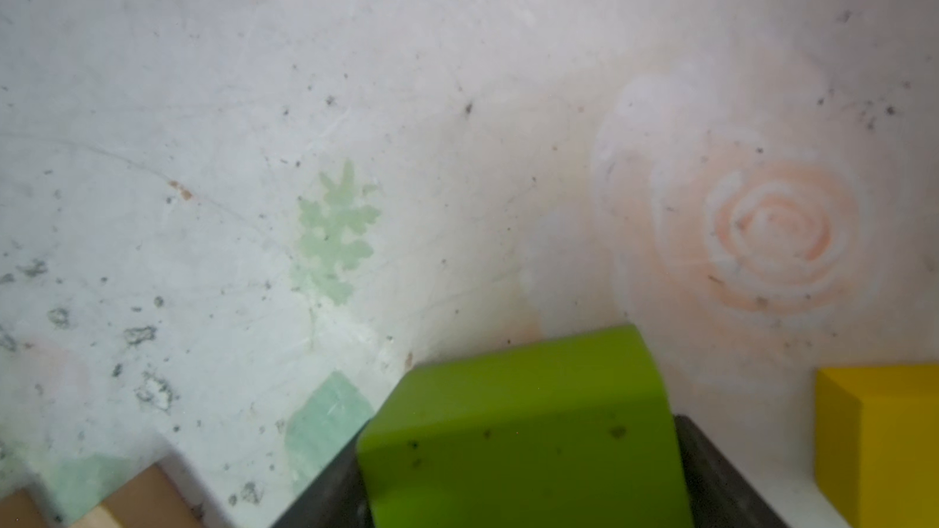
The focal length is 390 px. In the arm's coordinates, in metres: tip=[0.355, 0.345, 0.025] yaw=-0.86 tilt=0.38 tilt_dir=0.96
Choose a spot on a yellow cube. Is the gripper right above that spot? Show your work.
Yellow cube: pixel (916, 424)
Where the gripper would land: (524, 440)
Offset right in the picture ≈ 0.084 m
Offset up in the picture ≈ 0.010 m
Picture right, in the arm's axes = (cos(yaw), sin(yaw)) = (cos(-0.86), sin(-0.86)) = (0.652, -0.758)
Picture up, in the arm's axes = (-sin(yaw), cos(yaw)) = (0.758, 0.652)
Move = offset right · picture right + offset up · picture up = 0.084 · (0.652, -0.758) + 0.010 · (0.758, 0.652) = (0.062, -0.057) m
Goal = tip + move = (0.355, 0.345) + (0.062, -0.057) = (0.417, 0.288) m
Length of the move = √(0.062² + (-0.057)²) = 0.084 m
Lined up (within 0.02 m)? 0.084 ≥ 0.02, so no
